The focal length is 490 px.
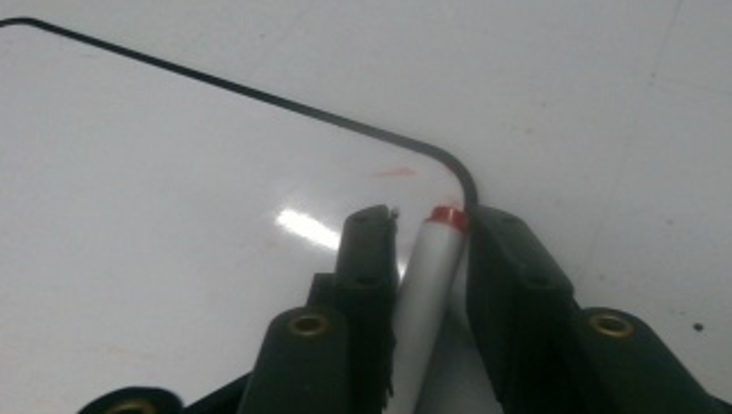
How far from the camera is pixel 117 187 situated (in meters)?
0.145

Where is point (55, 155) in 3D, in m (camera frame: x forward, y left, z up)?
(0.156, 0.095, 0.015)

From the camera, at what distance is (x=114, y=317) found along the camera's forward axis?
4.76 inches

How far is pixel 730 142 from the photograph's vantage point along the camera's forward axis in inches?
5.12

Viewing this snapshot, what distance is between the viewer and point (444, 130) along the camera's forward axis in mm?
146

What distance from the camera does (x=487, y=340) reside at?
85 mm

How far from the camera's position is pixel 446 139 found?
5.67 inches

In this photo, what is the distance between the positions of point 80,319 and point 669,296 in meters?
0.140

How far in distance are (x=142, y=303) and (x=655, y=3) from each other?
184 millimetres

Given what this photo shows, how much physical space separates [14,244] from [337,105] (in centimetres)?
9.9

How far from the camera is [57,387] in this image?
0.113 m

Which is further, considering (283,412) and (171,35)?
(171,35)

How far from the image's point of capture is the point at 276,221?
13.1cm

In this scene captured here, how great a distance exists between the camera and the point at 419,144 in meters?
0.139

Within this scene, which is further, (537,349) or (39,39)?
(39,39)

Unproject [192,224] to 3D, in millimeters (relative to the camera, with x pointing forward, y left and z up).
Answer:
(134, 46, -5)

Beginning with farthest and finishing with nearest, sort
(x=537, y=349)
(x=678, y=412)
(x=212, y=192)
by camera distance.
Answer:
(x=212, y=192) > (x=537, y=349) > (x=678, y=412)

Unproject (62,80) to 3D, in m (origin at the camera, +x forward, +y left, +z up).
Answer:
(0.178, 0.105, 0.043)

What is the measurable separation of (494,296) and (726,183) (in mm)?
85

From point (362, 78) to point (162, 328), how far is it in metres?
0.096

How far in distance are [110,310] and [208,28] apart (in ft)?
0.371

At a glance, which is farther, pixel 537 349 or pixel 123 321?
pixel 123 321

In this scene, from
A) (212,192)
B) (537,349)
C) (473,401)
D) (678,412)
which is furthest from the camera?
(212,192)
